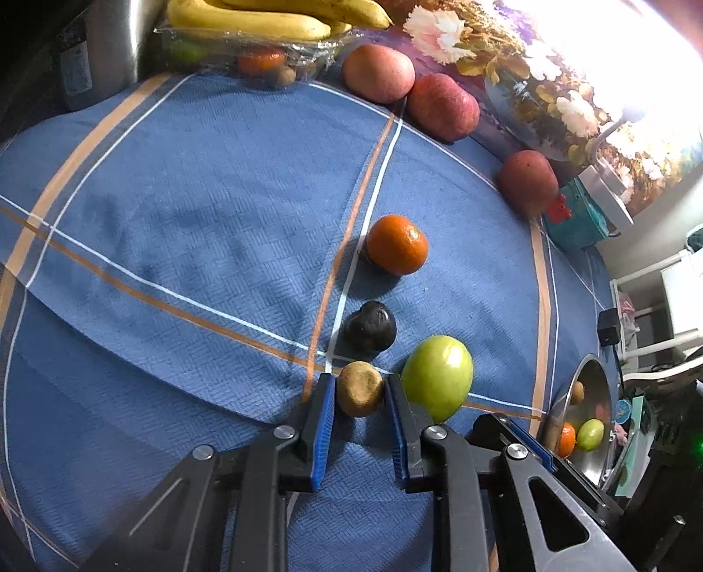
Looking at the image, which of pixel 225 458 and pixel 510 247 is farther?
pixel 510 247

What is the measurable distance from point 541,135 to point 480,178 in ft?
0.469

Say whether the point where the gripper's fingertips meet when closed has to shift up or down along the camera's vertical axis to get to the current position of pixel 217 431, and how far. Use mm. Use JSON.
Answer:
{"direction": "down", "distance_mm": 23}

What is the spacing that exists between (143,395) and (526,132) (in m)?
0.450

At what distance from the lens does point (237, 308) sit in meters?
0.125

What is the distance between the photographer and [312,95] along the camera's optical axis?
0.599 feet

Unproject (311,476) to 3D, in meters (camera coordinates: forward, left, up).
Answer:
(0.064, 0.012, -0.046)

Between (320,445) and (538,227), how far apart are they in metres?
0.353

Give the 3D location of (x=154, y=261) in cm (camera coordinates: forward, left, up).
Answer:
(11.1, 10.6, 2.5)

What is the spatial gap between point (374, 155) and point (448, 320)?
138 mm

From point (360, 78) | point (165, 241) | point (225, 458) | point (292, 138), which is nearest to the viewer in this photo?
point (225, 458)

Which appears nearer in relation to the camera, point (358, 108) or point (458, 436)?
point (458, 436)

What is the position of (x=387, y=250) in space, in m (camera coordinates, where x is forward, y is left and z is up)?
(0.144, -0.017, 0.032)

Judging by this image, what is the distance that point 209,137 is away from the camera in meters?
0.138

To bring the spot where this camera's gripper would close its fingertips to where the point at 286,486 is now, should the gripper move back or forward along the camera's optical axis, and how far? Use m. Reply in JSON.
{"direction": "back", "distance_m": 0.068}

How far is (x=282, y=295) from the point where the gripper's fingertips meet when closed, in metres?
0.057

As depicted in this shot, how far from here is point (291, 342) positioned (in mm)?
133

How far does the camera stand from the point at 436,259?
186mm

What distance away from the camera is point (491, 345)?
18.9 cm

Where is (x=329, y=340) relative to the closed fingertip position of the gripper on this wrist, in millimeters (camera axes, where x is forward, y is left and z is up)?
(11, 13, 18)

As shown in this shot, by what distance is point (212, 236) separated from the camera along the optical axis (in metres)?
0.128

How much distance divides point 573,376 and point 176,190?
35.2 cm

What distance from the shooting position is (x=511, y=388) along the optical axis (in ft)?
0.616

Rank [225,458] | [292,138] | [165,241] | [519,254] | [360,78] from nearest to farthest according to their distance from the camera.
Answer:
[225,458]
[165,241]
[292,138]
[360,78]
[519,254]

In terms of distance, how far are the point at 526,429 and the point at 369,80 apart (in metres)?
0.349

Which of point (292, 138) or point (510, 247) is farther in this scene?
point (510, 247)

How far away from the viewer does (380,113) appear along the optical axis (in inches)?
8.18
